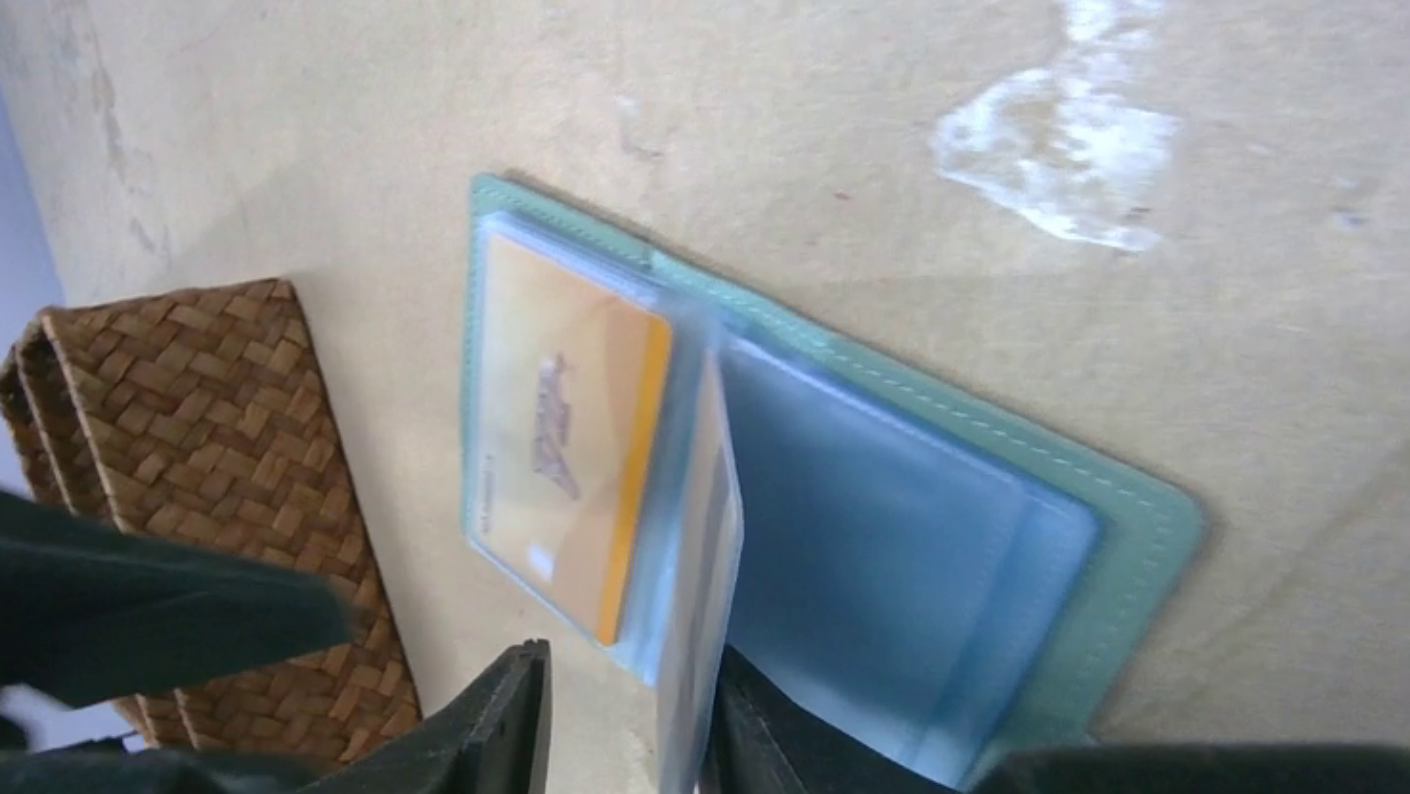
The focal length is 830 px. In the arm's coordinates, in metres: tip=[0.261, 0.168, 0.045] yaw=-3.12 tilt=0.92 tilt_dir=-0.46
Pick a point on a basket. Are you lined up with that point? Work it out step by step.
Basket: pixel (159, 391)
Going straight down, the gripper lands at: (737, 613)
Offset right in the picture: about -0.211 m
Offset up in the picture: about 0.014 m
Picture right, in the arm's axes = (cos(yaw), sin(yaw)) = (cos(-3.12), sin(-3.12)) = (-1.000, -0.022)
Picture up, in the arm's axes = (-sin(yaw), cos(yaw)) = (0.022, -1.000)
Move = offset right * picture right + offset up * picture up = -0.211 * (-1.000, -0.022) + 0.014 * (0.022, -1.000) = (0.211, -0.009) m
New position = tip + move = (0.261, 0.168) + (0.211, -0.009) = (0.472, 0.159) m
Distance to move = sqrt(0.211^2 + (-0.009)^2) = 0.211 m
Lined up (within 0.02 m)? 0.211 >= 0.02, so no
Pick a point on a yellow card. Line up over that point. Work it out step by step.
Yellow card: pixel (574, 343)
Going straight down, the gripper lands at: (737, 613)
Offset right in the picture: about -0.041 m
Offset up in the picture: about 0.049 m
Picture right, in the arm's axes = (cos(yaw), sin(yaw)) = (cos(-3.12), sin(-3.12)) = (-1.000, -0.022)
Picture up, in the arm's axes = (-sin(yaw), cos(yaw)) = (0.022, -1.000)
Move = offset right * picture right + offset up * picture up = -0.041 * (-1.000, -0.022) + 0.049 * (0.022, -1.000) = (0.042, -0.048) m
New position = tip + move = (0.261, 0.168) + (0.042, -0.048) = (0.303, 0.120) m
Distance to move = sqrt(0.042^2 + (-0.048)^2) = 0.064 m
Lined up before the move (within 0.02 m)? 0.064 >= 0.02, so no
